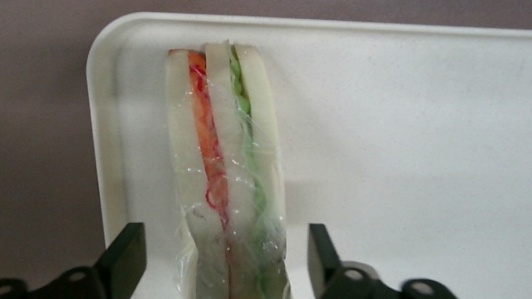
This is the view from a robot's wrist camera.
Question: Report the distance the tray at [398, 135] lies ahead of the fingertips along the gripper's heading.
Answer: approximately 4.7 centimeters

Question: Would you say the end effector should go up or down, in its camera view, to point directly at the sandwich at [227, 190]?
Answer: up

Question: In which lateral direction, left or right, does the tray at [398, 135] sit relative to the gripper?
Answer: right

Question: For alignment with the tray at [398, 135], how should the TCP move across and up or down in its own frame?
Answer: 9.6 centimeters right, then 3.7 centimeters up

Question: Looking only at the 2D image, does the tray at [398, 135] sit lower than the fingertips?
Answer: no

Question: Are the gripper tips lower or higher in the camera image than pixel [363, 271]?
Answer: higher

